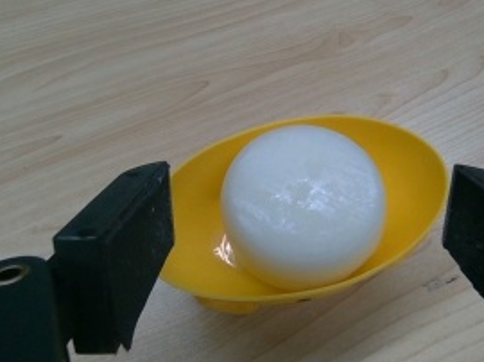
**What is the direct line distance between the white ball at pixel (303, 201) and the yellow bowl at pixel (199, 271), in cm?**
That's roughly 5.2 cm.

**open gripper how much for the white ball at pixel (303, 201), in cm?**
About 6.3 cm.

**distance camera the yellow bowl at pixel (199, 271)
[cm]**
15.8 cm or so.

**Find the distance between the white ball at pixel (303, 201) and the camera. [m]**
0.145 m or so.

